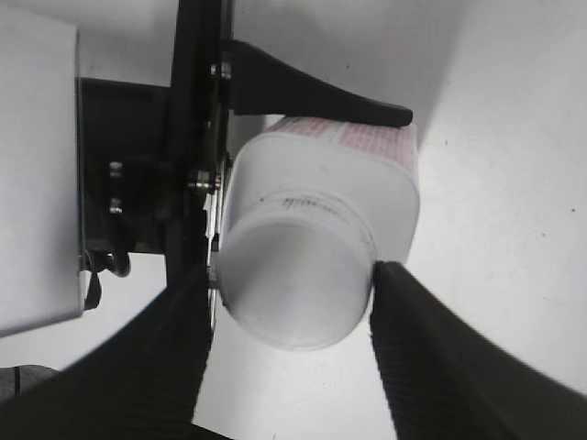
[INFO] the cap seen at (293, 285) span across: 4 cm.
